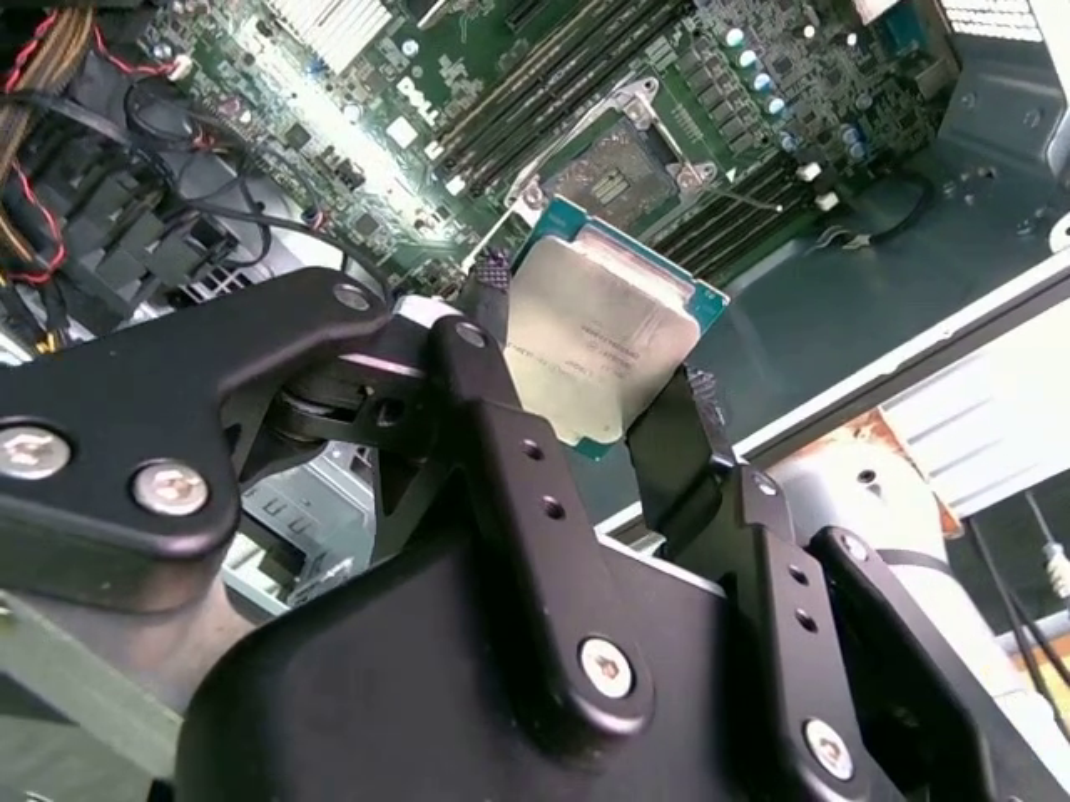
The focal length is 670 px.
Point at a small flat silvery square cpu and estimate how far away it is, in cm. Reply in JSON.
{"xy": [602, 335], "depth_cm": 14.4}
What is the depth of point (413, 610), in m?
0.07
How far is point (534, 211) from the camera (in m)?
0.37
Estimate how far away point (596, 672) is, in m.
0.06
